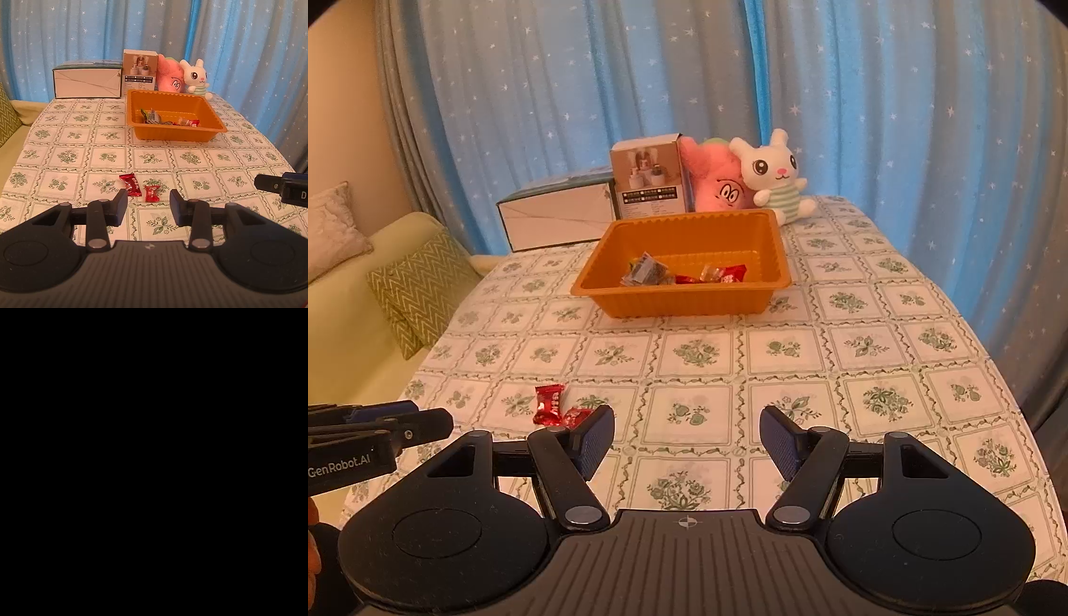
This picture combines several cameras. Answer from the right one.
1. How much is the width of the orange tray at pixel (688, 301) (inches)? Number only.
10.7
